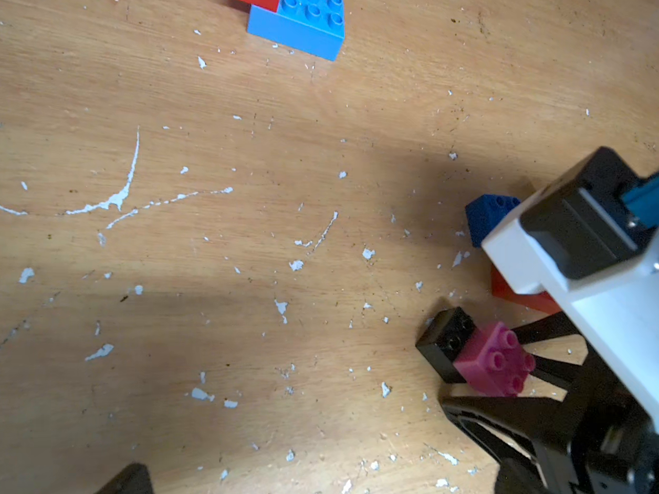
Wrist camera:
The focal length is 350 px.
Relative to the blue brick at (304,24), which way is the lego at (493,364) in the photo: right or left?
right
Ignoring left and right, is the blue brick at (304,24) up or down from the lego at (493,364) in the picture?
up
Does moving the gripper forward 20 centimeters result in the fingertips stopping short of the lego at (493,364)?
No.
